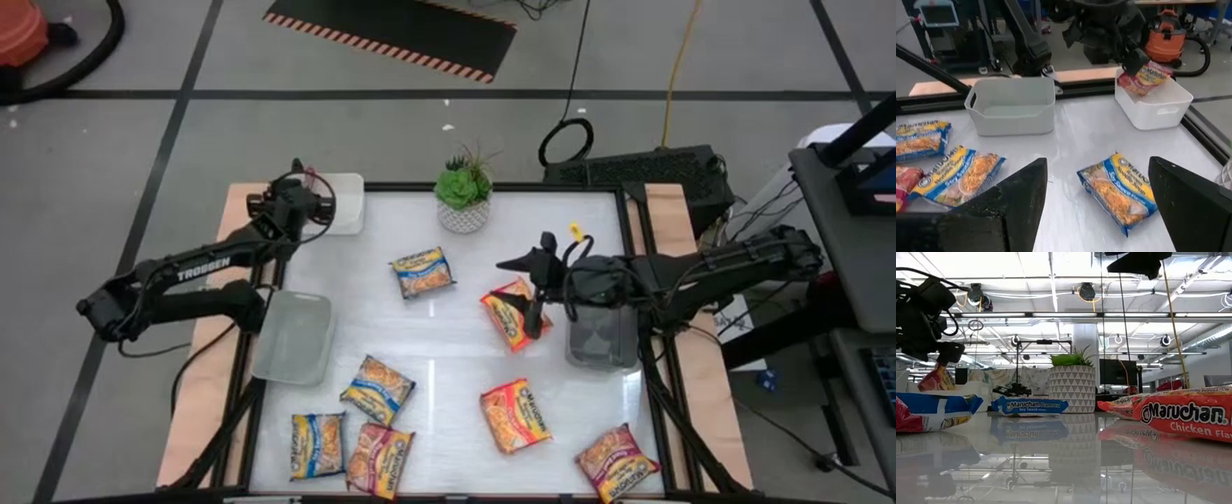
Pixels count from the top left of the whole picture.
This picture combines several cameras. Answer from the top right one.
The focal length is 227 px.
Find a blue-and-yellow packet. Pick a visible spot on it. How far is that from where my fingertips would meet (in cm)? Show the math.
Where the fingertips would meet: at (1097, 165), depth ≈ 10.9 cm
Blue-and-yellow packet: at (1120, 190), depth ≈ 37.7 cm
Ahead = object depth - fingertip depth = 37.7 - 10.9 = 26.8 cm
Right of the fingertips ≈ 6.4 cm
Down from the fingertips ≈ 8.7 cm
Straight-line distance = √(ahead² + right² + down²) = √(26.8² + 6.4² + 8.7²) = 28.9 cm
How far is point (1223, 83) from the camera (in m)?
2.607
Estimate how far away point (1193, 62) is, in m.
2.981
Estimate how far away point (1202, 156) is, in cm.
48.9
